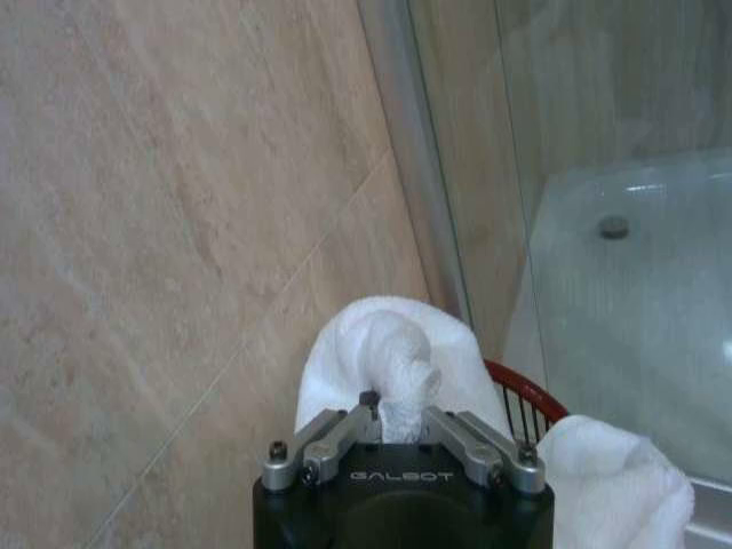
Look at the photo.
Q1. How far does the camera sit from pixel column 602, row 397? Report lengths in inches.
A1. I'd say 19.0 inches.

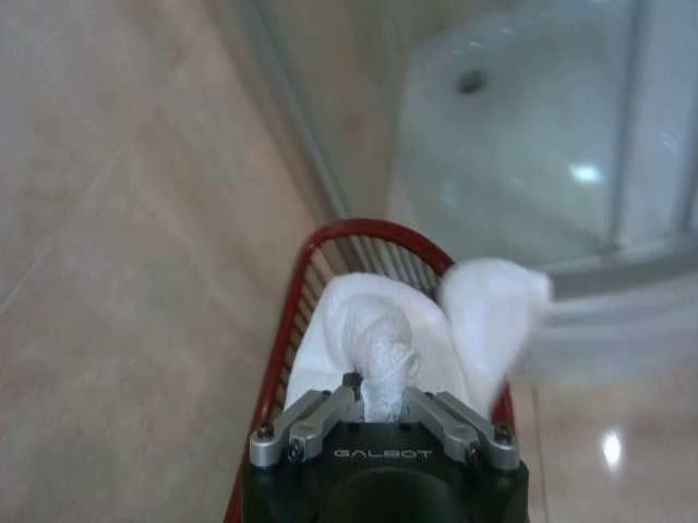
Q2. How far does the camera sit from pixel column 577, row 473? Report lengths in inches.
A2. I'd say 21.9 inches.

